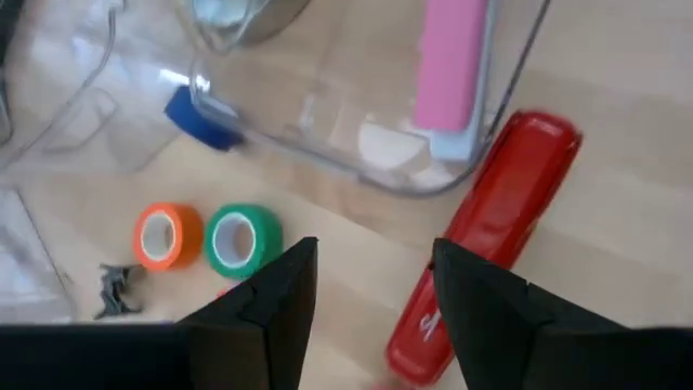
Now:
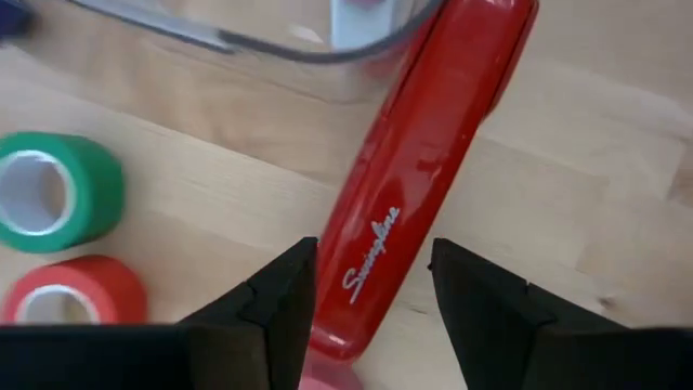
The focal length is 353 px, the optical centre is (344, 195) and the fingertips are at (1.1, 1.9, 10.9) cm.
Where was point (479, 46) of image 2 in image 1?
[534, 159]
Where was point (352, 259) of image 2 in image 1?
[428, 307]
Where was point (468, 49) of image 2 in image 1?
[527, 157]
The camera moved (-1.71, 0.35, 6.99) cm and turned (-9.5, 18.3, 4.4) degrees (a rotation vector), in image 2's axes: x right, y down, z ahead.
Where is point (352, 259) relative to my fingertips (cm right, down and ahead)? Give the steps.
Same point in image 1: (428, 307)
Lens distortion: small
Corrected for the turn = (428, 307) rotated by (9.5, -18.3, -4.4) degrees = (318, 241)
Disparity in x = 318 − 352 = -34 px
Pixels from centre = 318 − 344 = -26 px
Depth = (focal length × move right − pixels from centre × move ahead) ÷ disparity = (353 × (-1.71) − (-26) × 6.99) ÷ (-34) = (-603.63 − (-181.74)) ÷ (-34) = -421.89 ÷ (-34) = 12.4 cm
Right of the camera = (x − centre x) × depth ÷ focal length = (352 − 344) × 12.4 ÷ 353 = 0.3 cm
Down from the camera = (y − centre y) × depth ÷ focal length = (259 − 195) × 12.4 ÷ 353 = 2.2 cm
Offset = (right, down, depth) − fingertips = (0.3, 2.2, 12.4) − (1.1, 1.9, 10.9) = (-0.8, 0.3, 1.5) cm
Between the fingers? maybe
